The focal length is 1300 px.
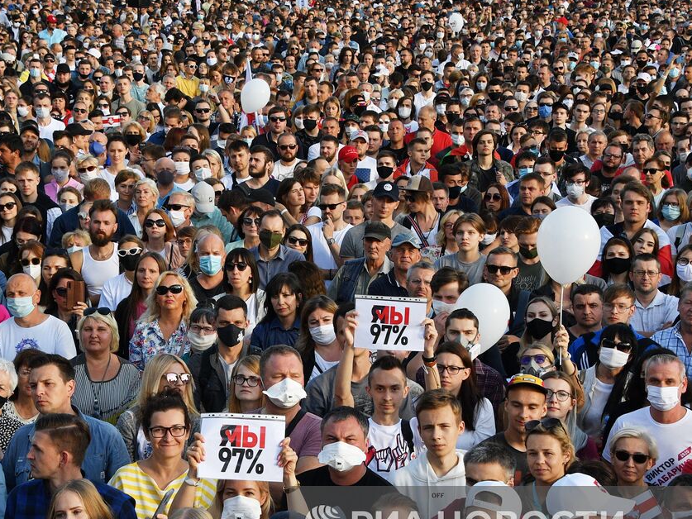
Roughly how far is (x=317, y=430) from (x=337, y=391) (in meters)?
0.65

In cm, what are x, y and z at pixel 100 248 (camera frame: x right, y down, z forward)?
(-180, -8, 945)

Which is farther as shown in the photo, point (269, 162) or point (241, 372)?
point (269, 162)

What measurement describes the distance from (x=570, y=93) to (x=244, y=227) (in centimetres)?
852

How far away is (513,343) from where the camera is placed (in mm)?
8129

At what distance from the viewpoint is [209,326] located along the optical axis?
7.79 m

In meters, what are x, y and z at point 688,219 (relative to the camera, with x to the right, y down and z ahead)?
(2.73, -0.32, 10.48)

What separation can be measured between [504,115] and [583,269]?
8038mm

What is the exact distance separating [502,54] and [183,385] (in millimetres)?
17215

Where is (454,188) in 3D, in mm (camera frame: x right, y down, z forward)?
(968, -632, 11689)

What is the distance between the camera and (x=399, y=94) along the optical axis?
1707 cm

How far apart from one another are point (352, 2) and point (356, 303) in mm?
28355

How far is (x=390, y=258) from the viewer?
30.5 feet

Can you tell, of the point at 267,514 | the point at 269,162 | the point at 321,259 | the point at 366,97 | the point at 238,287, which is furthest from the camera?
the point at 366,97

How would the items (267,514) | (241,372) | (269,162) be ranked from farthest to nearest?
(269,162), (241,372), (267,514)

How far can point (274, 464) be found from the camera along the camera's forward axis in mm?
5547

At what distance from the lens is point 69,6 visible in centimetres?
3127

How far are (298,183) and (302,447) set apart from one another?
4824mm

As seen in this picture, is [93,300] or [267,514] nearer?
[267,514]

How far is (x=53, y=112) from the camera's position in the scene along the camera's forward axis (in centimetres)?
1588

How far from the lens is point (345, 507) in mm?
5743

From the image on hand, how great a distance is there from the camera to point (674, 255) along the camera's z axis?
32.6ft
